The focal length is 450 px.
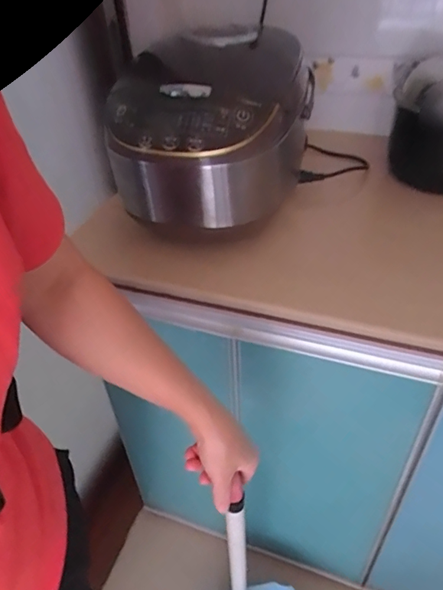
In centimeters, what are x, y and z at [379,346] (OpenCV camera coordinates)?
(19.3, 6.2, 55.5)

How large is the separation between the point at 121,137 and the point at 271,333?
32.1cm

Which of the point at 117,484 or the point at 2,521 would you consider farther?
the point at 117,484

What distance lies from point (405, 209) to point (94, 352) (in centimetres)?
65.6

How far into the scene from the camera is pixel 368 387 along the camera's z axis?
3.020 feet

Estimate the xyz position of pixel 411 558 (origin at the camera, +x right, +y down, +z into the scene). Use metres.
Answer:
(0.408, 0.565, 0.974)

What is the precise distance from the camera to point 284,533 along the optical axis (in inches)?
42.87

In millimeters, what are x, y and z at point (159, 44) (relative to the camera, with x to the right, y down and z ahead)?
(-129, -523, 947)

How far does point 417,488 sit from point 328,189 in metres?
0.652

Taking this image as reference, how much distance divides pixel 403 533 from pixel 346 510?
4.86 inches

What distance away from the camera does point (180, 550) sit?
1.104 metres

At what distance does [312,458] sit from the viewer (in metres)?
1.057

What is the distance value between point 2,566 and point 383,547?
0.924m

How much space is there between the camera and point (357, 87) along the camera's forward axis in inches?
37.79

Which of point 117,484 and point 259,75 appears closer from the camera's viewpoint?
point 259,75

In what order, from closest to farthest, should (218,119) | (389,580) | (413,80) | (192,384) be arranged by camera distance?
(192,384), (218,119), (413,80), (389,580)

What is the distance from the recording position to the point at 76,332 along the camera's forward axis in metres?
0.412

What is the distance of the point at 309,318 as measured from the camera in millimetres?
563

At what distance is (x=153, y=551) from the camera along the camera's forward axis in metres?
1.109

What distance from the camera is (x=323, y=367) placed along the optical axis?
3.224ft

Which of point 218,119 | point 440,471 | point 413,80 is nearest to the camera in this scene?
point 218,119

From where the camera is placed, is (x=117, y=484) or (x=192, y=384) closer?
(x=192, y=384)

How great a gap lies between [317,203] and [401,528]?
72.9cm
